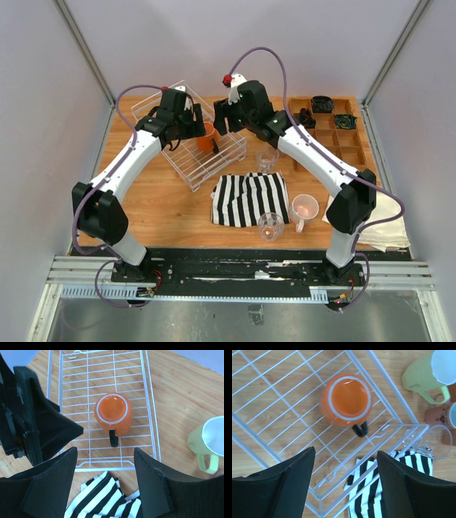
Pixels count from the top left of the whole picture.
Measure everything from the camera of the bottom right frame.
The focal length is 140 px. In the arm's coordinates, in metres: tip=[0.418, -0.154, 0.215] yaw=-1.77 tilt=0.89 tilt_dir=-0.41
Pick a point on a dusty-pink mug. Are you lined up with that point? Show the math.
Dusty-pink mug: at (445, 416)
Spot straight below the gripper: (326, 441)
Offset right in the picture ≈ 0.283 m
Offset up in the picture ≈ 0.068 m
Picture right, in the arm's axes = (cos(yaw), sin(yaw)) = (cos(-1.77), sin(-1.77)) = (-0.198, -0.980)
Picture up, in the arm's axes = (-sin(yaw), cos(yaw)) = (0.980, -0.198)
Move = offset right * picture right + offset up * picture up = 0.283 * (-0.198, -0.980) + 0.068 * (0.980, -0.198) = (0.011, -0.291) m
New position = tip + move = (0.418, -0.154) + (0.011, -0.291) = (0.429, -0.445) m
Length of the move = sqrt(0.011^2 + (-0.291)^2) = 0.291 m
Lined up (within 0.02 m)? 0.291 >= 0.02, so no
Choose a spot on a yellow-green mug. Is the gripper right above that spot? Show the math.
Yellow-green mug: at (428, 374)
Spot straight below the gripper: (326, 441)
Offset right in the picture ≈ 0.199 m
Offset up in the picture ≈ 0.148 m
Picture right, in the arm's axes = (cos(yaw), sin(yaw)) = (cos(-1.77), sin(-1.77)) = (-0.198, -0.980)
Picture up, in the arm's axes = (-sin(yaw), cos(yaw)) = (0.980, -0.198)
Move = offset right * picture right + offset up * picture up = 0.199 * (-0.198, -0.980) + 0.148 * (0.980, -0.198) = (0.106, -0.224) m
New position = tip + move = (0.418, -0.154) + (0.106, -0.224) = (0.524, -0.378) m
Length of the move = sqrt(0.106^2 + (-0.224)^2) = 0.248 m
Lined up (within 0.02 m)? 0.248 >= 0.02, so no
